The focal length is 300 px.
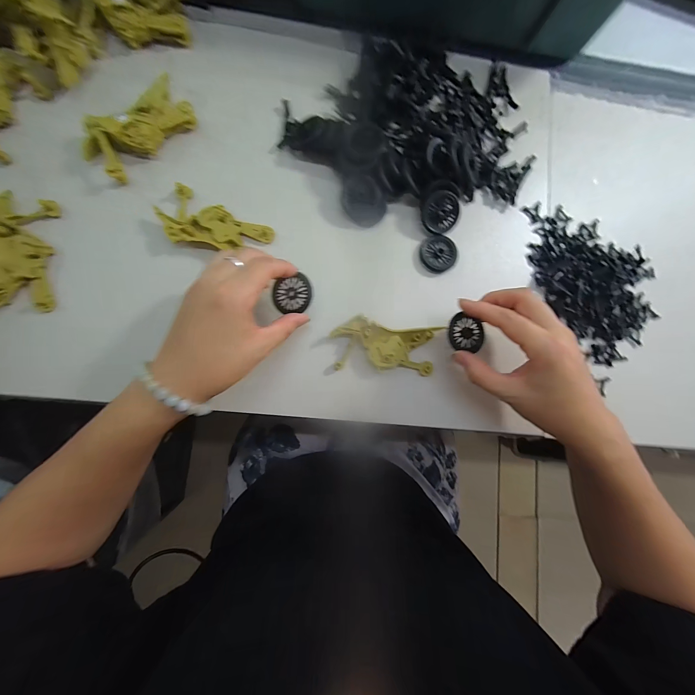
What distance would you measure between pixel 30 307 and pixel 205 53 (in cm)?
29.2

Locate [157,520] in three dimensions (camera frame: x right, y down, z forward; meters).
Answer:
(-0.520, 0.472, 0.816)

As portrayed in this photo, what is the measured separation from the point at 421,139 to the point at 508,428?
300 millimetres

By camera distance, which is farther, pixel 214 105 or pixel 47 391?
pixel 214 105

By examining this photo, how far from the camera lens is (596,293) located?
29.8 centimetres

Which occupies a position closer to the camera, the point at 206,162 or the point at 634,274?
the point at 206,162

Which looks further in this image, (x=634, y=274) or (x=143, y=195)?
(x=634, y=274)

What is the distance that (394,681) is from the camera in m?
0.33

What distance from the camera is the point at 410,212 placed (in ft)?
0.96

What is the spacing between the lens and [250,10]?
0.31 metres

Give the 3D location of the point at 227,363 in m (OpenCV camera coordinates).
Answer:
(-0.080, 0.011, 0.198)

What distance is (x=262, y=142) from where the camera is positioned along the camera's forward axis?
0.29m

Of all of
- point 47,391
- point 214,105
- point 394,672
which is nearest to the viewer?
point 47,391

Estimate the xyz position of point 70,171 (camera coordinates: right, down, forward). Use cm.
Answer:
(-25.6, -16.3, 27.5)

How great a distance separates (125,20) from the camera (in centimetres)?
27.2

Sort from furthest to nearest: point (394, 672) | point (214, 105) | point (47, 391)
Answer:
1. point (394, 672)
2. point (214, 105)
3. point (47, 391)

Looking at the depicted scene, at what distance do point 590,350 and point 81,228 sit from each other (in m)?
0.50

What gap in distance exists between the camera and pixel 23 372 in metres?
0.26

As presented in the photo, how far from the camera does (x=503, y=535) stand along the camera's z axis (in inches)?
42.41

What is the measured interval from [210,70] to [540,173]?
1.146 feet

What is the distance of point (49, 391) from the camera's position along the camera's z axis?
263mm

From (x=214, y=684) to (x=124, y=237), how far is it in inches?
17.88

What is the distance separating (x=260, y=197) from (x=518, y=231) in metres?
0.27
